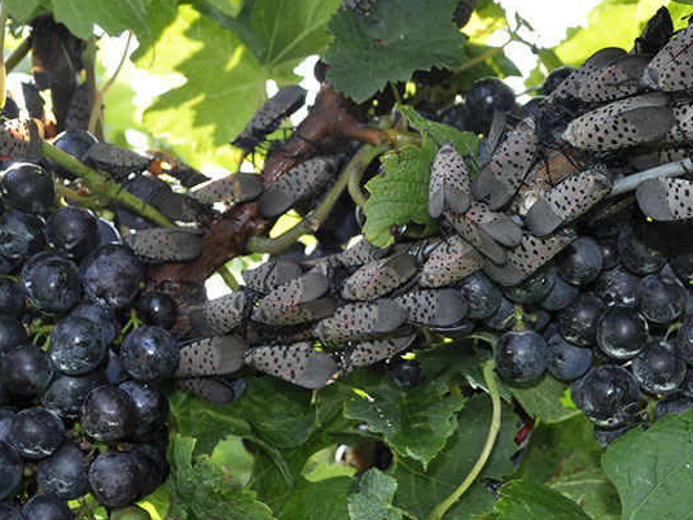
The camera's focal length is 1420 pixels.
(1) So how far away from us is the grape stem @ (x=482, y=453) in this picture? Tell me briefly.
Solution: Close to 32.7 centimetres.
(2) What's the grasp width for the spotted lanternfly @ (x=622, y=123)? Tell me briefly.
Solution: About 0.9 centimetres across.
(3) Give the true size of the spotted lanternfly @ (x=622, y=123) along its longest axis. Tell me briefly.
Solution: 2.2 centimetres end to end.
